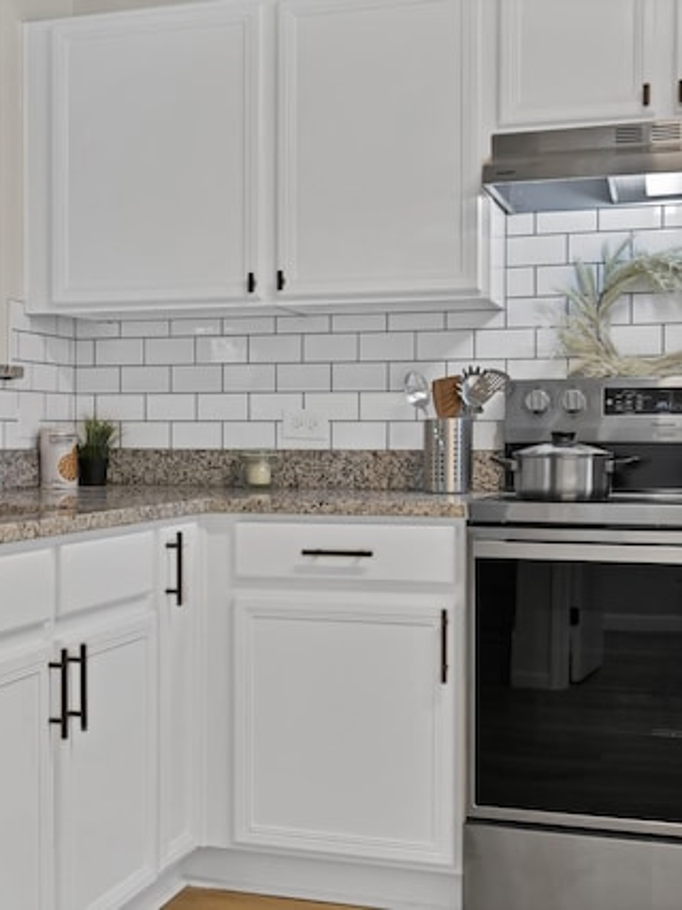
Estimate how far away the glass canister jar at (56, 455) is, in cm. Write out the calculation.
Opposite edges: (57, 427), (59, 490)
Physical size ≈ 16.5 cm
Size in pixels = sqrt((59 - 57)^2 + (490 - 427)^2) = 63 px
Focal length ≈ 1380 px
Distance = focal length * physical size / size in pixels = 1380 * 16.5 / 63 = 361.4 cm
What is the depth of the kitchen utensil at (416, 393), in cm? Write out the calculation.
Opposite edges: (416, 370), (417, 412)
Physical size ≈ 11.0 cm
Size in pixels = sqrt((417 - 416)^2 + (412 - 370)^2) = 42 px
Distance = focal length * physical size / size in pixels = 1380 * 11.0 / 42 = 361.4 cm
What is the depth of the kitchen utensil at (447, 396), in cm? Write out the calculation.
Opposite edges: (447, 376), (447, 418)
Physical size ≈ 10.6 cm
Size in pixels = 418 - 376 = 42 px
Distance = focal length * physical size / size in pixels = 1380 * 10.6 / 42 = 348.3 cm
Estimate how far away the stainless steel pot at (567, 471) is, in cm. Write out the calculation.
Opposite edges: (493, 459), (640, 459)
Physical size ≈ 32.3 cm
Size in pixels = 640 - 493 = 147 px
Distance = focal length * physical size / size in pixels = 1380 * 32.3 / 147 = 303.2 cm
